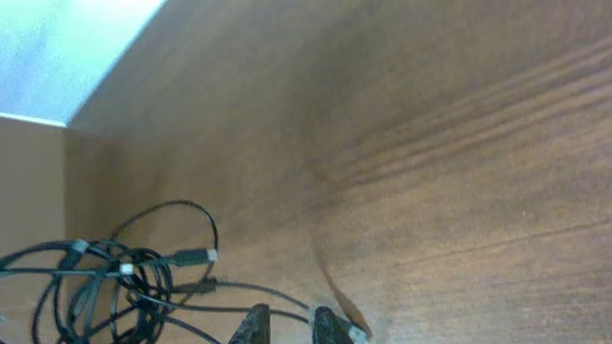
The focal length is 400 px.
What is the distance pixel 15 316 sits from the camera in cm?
71.9

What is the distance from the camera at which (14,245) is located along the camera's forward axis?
0.76 meters

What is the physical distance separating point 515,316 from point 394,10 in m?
0.26

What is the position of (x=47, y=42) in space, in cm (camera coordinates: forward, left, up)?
(68.5, 44.9, 22.5)

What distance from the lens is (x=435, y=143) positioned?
31.1cm

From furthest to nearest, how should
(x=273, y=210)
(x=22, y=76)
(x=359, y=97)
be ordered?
(x=22, y=76)
(x=273, y=210)
(x=359, y=97)

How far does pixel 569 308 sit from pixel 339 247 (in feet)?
0.57

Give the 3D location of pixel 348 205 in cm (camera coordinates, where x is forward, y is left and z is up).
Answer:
(36.0, -3.7, -3.0)

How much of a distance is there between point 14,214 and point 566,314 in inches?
36.01

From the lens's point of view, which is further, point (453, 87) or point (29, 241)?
point (29, 241)

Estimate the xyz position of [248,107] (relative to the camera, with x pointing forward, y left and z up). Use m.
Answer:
(0.474, 0.067, 0.076)

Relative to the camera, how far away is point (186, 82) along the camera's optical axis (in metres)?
0.58

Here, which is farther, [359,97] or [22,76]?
[22,76]

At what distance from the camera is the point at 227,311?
45.9 cm

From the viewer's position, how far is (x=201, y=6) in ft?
1.88

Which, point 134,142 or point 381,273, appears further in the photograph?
point 134,142

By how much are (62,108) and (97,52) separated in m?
0.21

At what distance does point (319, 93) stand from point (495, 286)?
230mm

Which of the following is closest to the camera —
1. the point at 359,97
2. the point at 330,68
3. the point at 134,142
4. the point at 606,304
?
the point at 606,304

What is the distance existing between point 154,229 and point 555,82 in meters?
0.54

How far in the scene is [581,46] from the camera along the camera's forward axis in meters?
0.25

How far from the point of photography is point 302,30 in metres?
0.43

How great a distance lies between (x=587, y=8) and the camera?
0.830ft
